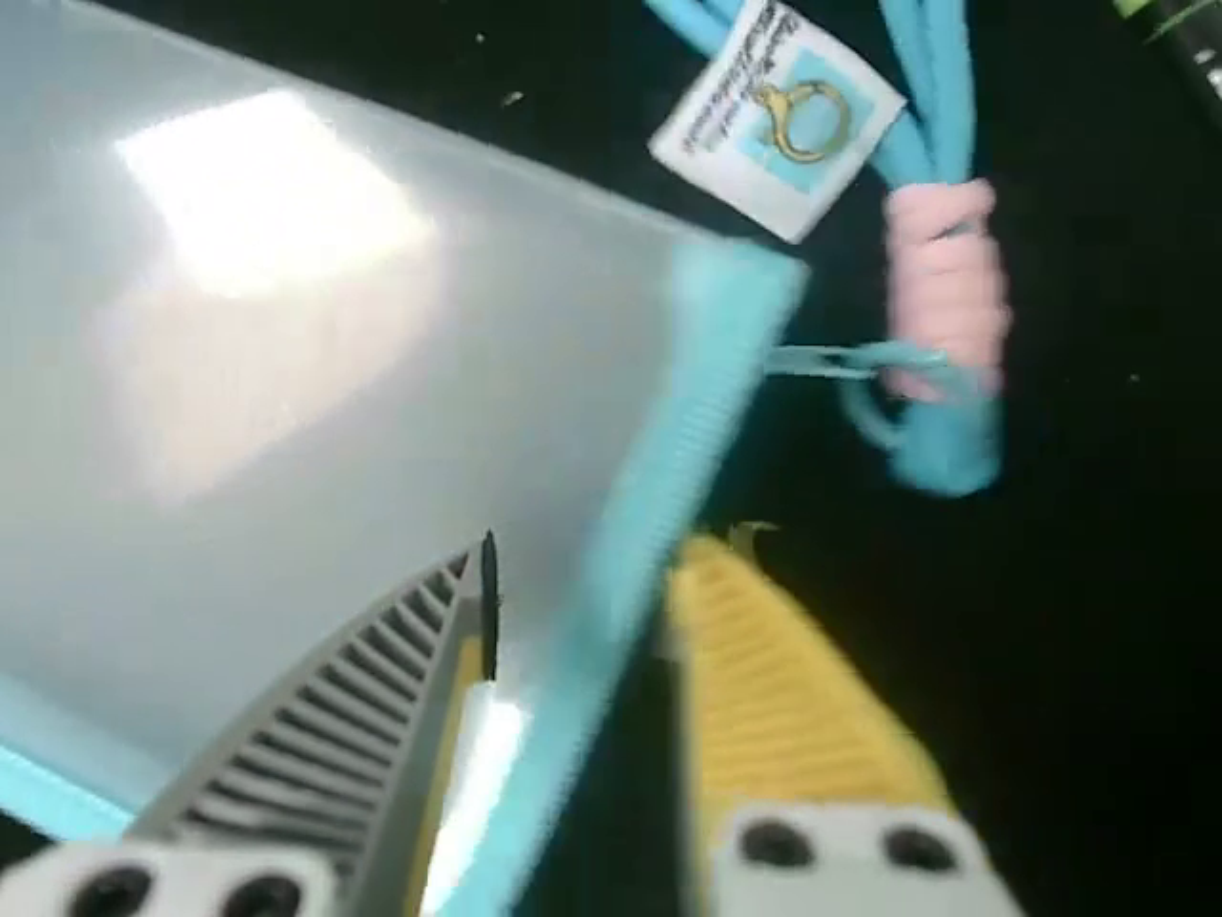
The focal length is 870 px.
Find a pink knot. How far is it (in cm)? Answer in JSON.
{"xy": [948, 306], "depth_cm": 14.9}
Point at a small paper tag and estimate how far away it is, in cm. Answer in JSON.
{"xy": [787, 113], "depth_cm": 15.5}
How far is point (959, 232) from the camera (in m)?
0.149
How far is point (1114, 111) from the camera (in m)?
0.147
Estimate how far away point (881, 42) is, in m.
0.152
